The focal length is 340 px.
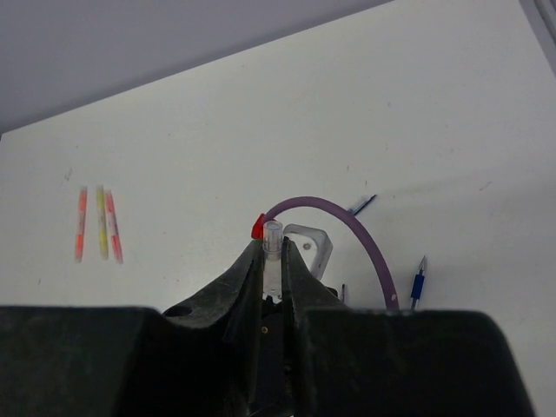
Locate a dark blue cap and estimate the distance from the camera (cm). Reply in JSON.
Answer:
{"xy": [360, 205], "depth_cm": 47.8}

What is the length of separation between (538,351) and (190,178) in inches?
20.95

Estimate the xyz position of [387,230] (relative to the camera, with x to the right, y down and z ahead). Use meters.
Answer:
(0.137, 0.032, 0.454)

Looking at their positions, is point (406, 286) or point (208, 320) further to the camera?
point (406, 286)

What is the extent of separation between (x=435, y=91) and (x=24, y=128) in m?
0.900

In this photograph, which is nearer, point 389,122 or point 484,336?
point 484,336

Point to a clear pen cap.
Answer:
[273,236]

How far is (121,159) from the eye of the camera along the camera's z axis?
26.15 inches

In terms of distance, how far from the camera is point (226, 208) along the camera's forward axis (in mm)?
547

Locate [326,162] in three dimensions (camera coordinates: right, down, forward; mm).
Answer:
(62, -68, 517)

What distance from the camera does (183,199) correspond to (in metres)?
0.582

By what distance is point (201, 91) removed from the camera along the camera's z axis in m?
0.654

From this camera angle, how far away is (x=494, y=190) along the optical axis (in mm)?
427

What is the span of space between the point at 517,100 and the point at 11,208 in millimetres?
948

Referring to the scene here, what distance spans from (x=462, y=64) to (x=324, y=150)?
0.778ft

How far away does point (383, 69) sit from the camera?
538 mm

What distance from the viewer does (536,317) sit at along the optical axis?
37.1cm

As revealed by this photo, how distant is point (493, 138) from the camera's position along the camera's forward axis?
1.471ft
